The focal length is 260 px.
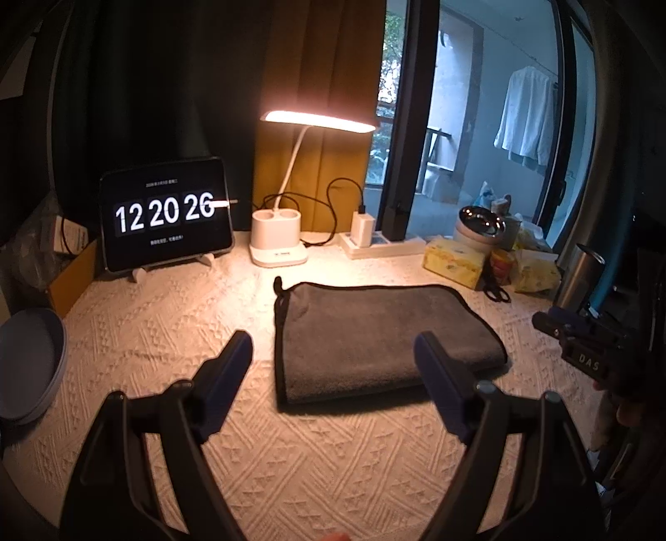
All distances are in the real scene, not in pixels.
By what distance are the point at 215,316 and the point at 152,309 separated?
10.1cm

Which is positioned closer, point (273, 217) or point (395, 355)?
point (395, 355)

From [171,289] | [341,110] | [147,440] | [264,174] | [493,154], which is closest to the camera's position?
[147,440]

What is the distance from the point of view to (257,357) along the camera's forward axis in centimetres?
27.0

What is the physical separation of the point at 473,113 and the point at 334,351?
249.6cm

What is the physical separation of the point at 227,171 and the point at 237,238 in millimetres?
142

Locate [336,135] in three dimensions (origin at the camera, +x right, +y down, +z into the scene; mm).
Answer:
(10, -255, 441)

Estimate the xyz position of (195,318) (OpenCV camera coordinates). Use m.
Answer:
(-0.181, 0.067, 0.302)

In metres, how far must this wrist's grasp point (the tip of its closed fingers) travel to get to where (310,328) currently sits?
0.186

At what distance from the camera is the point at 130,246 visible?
336 mm

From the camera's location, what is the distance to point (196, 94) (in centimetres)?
32.0

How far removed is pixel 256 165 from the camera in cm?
46.3

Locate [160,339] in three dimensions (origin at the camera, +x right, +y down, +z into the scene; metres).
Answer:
(-0.212, 0.088, 0.256)

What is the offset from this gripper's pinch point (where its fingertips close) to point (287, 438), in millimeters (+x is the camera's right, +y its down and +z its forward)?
(-40, 120, 62)

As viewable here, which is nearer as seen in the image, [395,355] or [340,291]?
[395,355]

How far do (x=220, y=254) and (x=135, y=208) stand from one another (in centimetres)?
19.0

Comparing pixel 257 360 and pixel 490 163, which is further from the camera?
pixel 490 163

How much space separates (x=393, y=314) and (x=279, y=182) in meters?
0.325

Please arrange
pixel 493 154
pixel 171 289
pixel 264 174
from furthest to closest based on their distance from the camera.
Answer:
pixel 493 154
pixel 264 174
pixel 171 289

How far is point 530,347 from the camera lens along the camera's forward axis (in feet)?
1.007

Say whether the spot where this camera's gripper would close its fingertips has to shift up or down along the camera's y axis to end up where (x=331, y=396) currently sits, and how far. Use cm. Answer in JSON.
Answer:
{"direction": "down", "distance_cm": 8.9}

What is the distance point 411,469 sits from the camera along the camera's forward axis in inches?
6.75

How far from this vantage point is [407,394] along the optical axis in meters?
0.247

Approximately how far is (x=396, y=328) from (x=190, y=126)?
1.567 feet

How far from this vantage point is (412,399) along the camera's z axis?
0.241 metres

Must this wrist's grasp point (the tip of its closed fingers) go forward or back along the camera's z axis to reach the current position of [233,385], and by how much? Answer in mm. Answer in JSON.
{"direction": "back", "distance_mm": 43}

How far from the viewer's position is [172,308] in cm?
30.9
